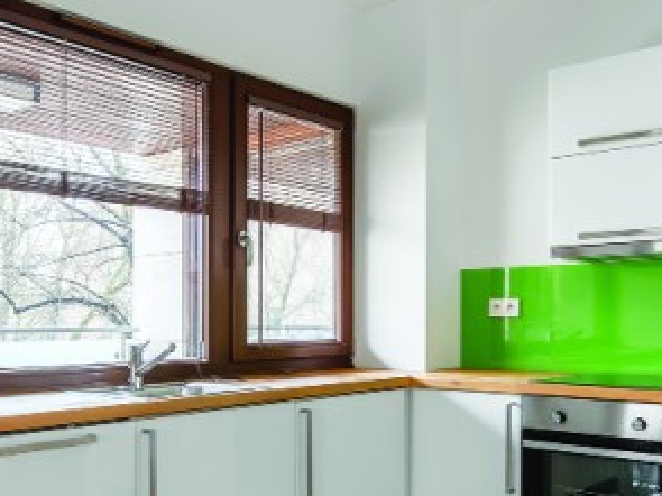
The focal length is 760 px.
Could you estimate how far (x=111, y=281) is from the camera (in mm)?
2886

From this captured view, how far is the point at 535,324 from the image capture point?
331cm

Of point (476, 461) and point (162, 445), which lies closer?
point (162, 445)

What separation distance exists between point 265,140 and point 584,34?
1436 mm

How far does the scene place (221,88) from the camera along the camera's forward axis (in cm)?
322

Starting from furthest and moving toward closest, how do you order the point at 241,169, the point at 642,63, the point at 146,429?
the point at 241,169, the point at 642,63, the point at 146,429

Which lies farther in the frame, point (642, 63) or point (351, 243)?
point (351, 243)

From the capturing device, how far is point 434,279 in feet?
11.2

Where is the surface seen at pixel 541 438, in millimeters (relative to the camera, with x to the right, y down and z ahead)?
(759, 683, 2585)

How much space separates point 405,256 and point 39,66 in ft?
5.29

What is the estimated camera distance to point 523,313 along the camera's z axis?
3.35 m

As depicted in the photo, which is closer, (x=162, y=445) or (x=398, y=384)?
(x=162, y=445)

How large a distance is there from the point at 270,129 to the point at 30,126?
103cm

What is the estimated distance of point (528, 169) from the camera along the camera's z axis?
3384mm

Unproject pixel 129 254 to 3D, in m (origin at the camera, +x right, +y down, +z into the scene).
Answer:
(-0.73, 0.04, 2.95)

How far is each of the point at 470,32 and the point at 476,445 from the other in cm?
198

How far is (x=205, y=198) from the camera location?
312 centimetres

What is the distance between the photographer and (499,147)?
11.5 ft

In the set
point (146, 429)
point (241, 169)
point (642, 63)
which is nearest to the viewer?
point (146, 429)

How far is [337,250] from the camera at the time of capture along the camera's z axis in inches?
144

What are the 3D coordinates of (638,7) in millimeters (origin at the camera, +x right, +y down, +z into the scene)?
(1264, -968, 3084)

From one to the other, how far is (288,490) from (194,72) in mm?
1646

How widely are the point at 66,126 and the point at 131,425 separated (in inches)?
45.5
